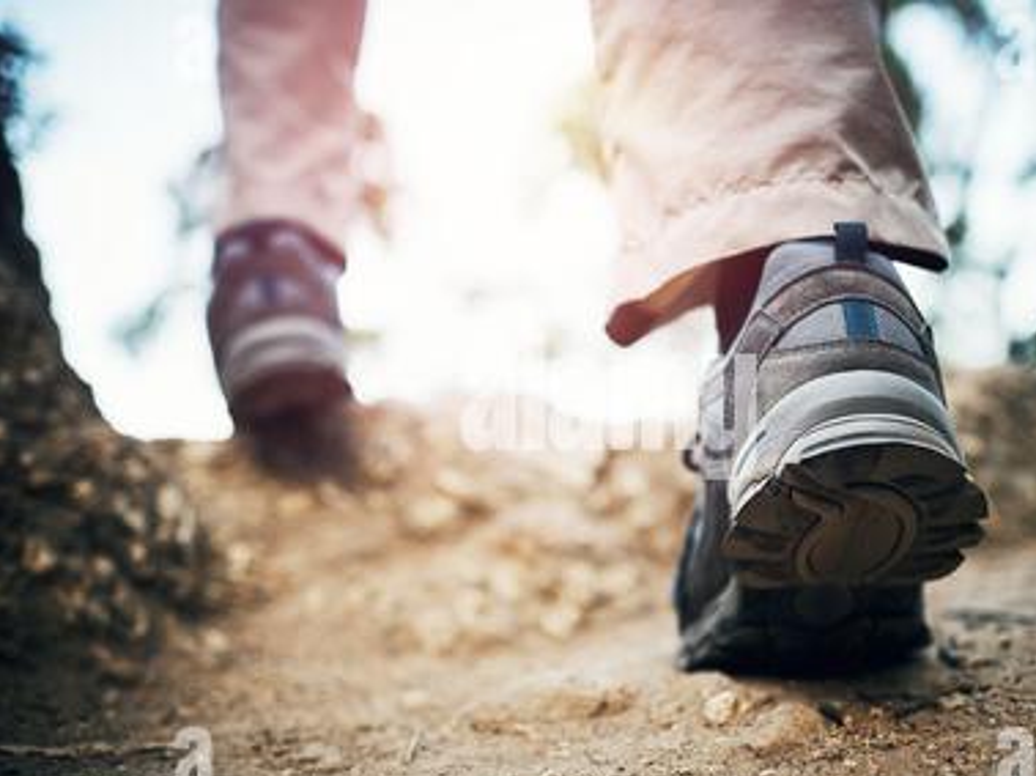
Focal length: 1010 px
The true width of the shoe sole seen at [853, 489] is 9cm.
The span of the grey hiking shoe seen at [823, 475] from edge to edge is 12cm.
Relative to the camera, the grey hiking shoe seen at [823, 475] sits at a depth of 38cm.
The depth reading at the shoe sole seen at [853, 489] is 38cm.
